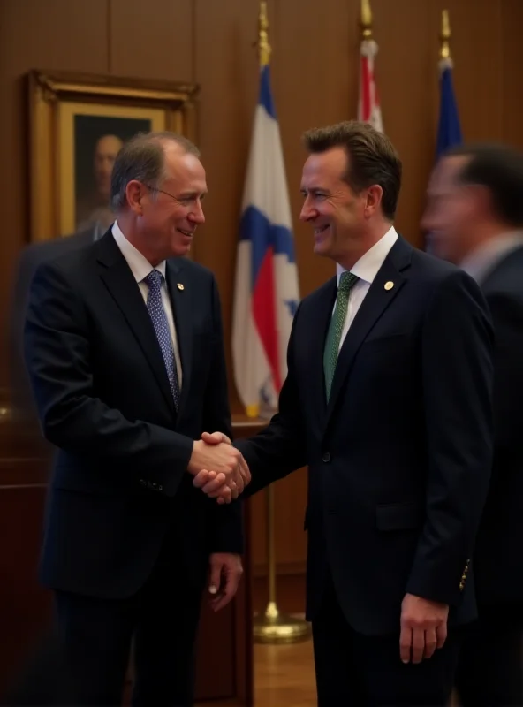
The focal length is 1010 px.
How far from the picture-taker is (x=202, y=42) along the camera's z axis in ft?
20.2

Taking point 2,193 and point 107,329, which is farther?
point 2,193

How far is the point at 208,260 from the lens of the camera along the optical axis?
6215 mm

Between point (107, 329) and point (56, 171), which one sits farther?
point (56, 171)

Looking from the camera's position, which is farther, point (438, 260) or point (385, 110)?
point (385, 110)

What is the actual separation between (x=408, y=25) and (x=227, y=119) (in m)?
1.47

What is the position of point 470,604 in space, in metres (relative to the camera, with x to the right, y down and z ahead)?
(0.46, 0.56, 2.25)

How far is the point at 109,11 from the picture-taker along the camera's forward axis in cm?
589

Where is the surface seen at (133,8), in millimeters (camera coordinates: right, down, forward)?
(-751, -2030, 5961)

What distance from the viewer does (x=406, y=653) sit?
7.07 feet

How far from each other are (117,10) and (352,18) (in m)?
1.55

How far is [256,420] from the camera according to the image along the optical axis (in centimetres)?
481

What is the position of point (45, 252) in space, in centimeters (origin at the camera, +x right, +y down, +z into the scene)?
(-81, -38, 382)

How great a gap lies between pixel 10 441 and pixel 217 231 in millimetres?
2680

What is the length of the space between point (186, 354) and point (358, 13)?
4554 mm

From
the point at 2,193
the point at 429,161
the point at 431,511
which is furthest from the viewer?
the point at 429,161

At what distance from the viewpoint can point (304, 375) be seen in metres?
2.47

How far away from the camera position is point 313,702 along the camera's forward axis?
14.3 ft

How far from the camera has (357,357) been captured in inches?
90.0

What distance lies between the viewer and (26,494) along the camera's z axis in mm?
3670

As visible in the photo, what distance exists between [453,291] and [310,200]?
0.51 m

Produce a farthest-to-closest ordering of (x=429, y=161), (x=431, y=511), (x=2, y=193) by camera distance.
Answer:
(x=429, y=161)
(x=2, y=193)
(x=431, y=511)

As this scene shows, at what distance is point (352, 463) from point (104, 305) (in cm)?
74
